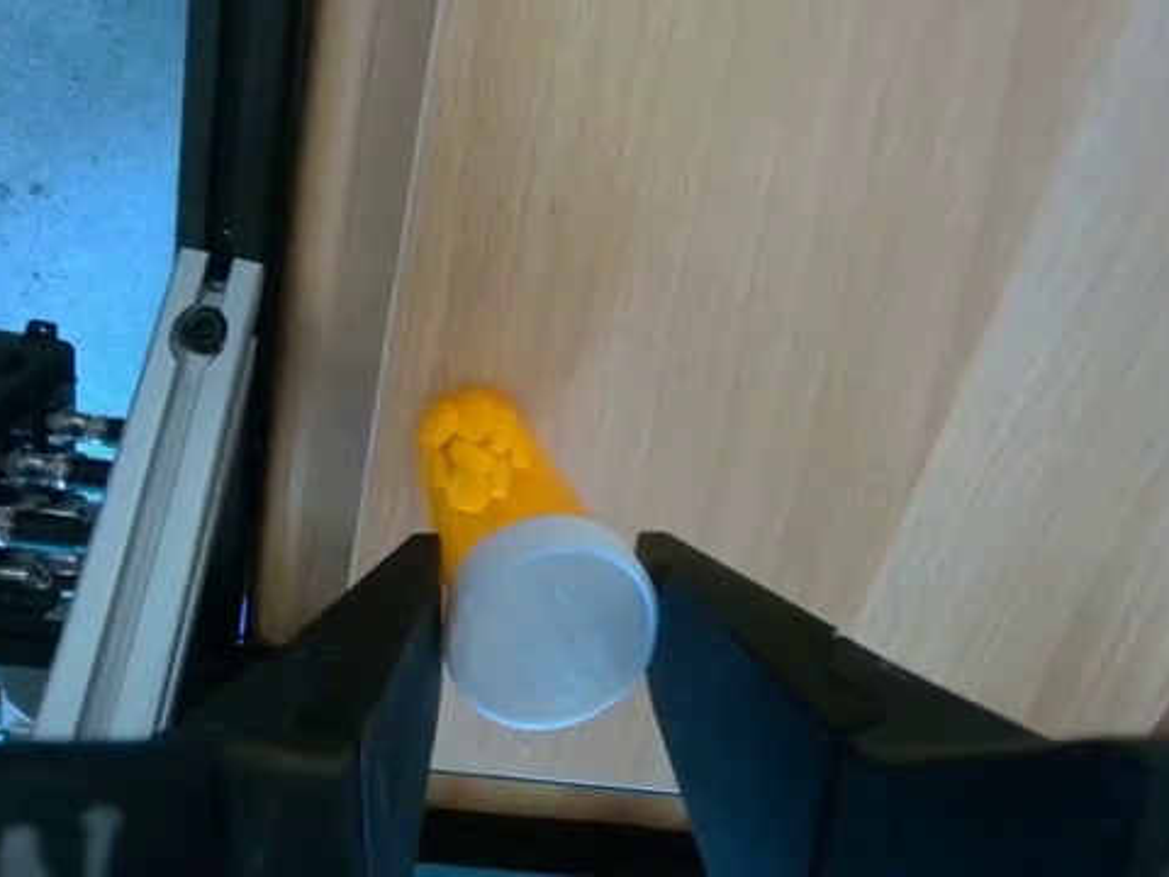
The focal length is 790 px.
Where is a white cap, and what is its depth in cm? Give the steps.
Pixel: (551, 624)
Endpoints: (551, 517), (551, 729)
Apparent size = 729 - 517 = 212 px
Actual size ≈ 2.6 cm
Depth = focal length * actual size / apparent size = 790 * 2.6 / 212 = 9.7 cm
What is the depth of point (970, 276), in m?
0.141
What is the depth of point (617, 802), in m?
0.246
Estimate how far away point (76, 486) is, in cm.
30.1
